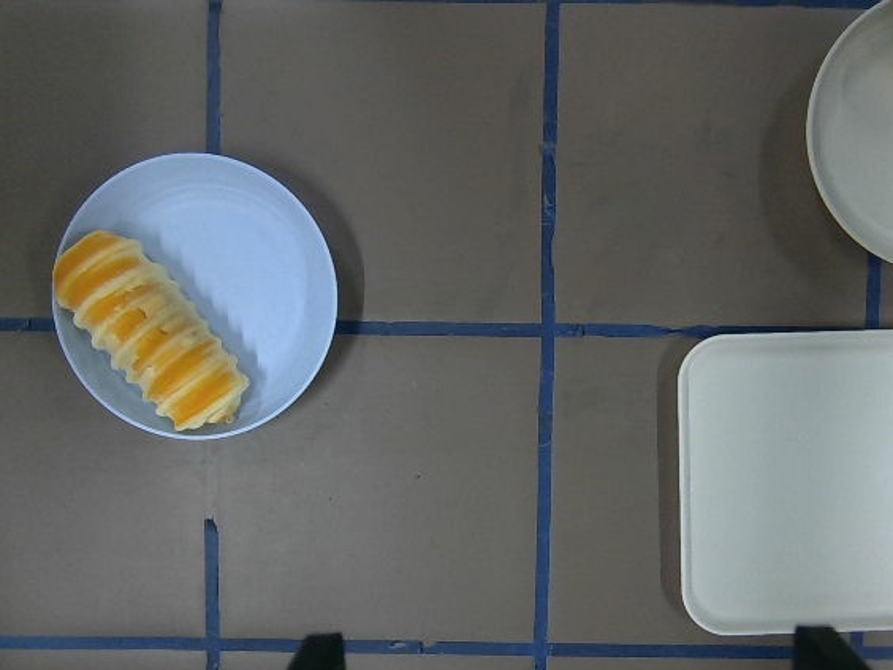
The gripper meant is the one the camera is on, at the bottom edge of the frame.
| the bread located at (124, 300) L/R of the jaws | left |
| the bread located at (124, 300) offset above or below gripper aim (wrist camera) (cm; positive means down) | -8.1 |
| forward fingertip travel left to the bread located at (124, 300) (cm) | 34.2 |
